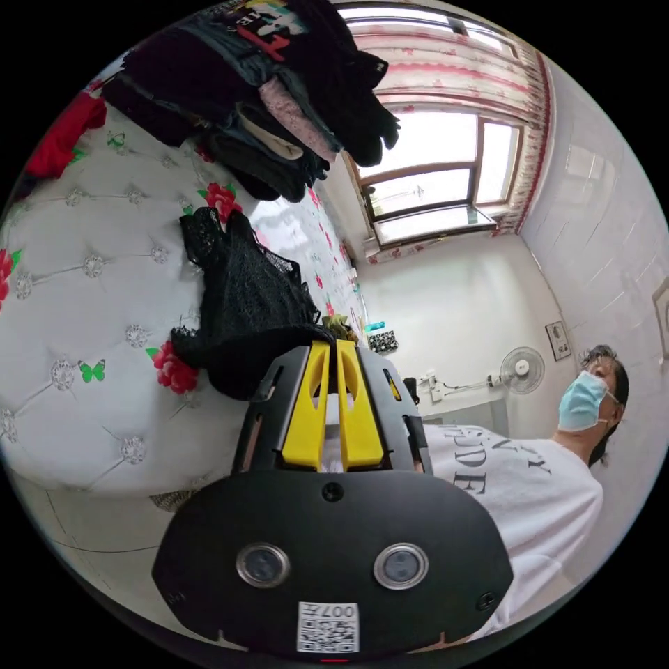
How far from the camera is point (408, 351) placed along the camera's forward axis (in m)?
2.185

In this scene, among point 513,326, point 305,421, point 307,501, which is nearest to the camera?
point 307,501

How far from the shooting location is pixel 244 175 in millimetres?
420

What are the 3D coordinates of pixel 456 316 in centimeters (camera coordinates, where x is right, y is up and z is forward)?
(142.1, 29.8, 210.5)

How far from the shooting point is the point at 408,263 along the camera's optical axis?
236.7cm

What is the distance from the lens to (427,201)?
6.986 feet

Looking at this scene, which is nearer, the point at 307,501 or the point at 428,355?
the point at 307,501

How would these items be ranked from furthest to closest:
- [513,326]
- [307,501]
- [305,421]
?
[513,326], [305,421], [307,501]

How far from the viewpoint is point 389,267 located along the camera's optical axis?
242.0 centimetres

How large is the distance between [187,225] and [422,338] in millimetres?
2299

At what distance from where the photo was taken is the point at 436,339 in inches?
83.62

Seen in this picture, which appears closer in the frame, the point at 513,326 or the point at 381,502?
the point at 381,502

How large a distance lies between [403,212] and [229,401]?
288.4 centimetres

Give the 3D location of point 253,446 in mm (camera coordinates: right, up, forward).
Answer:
(-31, -39, 61)

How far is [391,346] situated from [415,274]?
1.008m

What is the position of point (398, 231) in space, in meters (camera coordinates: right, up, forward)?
(0.793, 1.454, 2.291)

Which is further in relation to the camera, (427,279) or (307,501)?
(427,279)

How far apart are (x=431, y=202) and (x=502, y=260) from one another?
1285 mm

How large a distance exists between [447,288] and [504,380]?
1330 mm

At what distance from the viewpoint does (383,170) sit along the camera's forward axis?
68.64 inches

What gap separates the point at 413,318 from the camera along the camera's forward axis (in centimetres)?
225.4

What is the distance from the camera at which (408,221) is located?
227.3 centimetres

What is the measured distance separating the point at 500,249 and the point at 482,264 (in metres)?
0.483
